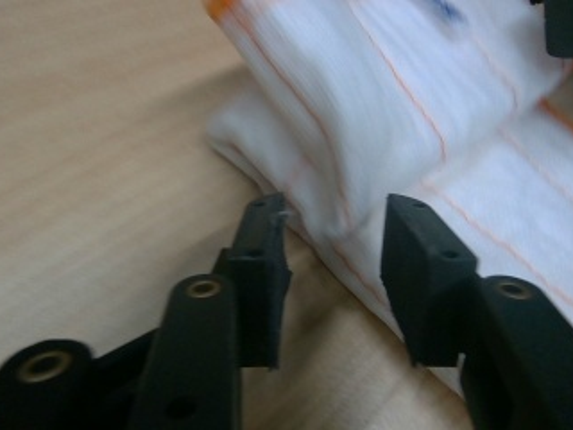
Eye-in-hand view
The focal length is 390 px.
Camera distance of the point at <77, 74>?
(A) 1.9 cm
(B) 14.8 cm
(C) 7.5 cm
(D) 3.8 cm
B
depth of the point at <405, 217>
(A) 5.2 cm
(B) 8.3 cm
B
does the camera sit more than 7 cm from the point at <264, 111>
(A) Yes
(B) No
A
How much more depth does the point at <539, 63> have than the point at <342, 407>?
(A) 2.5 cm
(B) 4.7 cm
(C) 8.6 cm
B
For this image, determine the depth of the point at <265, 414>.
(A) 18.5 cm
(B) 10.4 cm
B
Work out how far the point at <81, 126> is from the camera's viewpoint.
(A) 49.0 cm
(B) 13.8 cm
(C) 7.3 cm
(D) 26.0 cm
B
